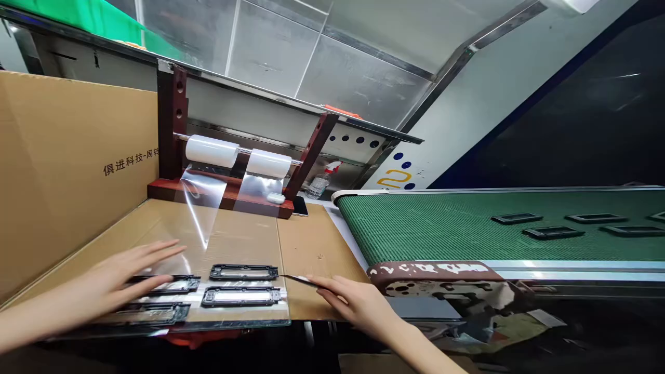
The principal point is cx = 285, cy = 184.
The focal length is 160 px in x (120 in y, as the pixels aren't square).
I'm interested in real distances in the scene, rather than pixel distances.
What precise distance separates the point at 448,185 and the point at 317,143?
0.906m

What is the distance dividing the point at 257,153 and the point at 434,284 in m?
0.500

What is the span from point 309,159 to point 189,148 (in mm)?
306

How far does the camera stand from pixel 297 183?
48.2 cm

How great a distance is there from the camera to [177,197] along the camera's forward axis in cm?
39.2

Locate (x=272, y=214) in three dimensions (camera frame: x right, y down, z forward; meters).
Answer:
(-0.037, 0.110, 0.451)

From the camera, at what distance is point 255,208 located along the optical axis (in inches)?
17.96

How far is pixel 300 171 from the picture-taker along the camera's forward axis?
466 mm

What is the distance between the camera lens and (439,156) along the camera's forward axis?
2.385 ft

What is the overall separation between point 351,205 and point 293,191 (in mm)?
215

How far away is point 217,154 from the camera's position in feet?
1.358

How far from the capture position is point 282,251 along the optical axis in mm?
386

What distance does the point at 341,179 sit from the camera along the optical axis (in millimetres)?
759

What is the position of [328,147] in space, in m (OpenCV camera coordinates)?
(0.177, -0.201, 0.671)

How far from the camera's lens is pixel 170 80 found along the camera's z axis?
317mm

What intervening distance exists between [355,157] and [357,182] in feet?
0.517

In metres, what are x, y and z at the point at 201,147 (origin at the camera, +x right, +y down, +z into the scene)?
(-0.209, -0.120, 0.398)

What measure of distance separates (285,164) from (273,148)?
352mm
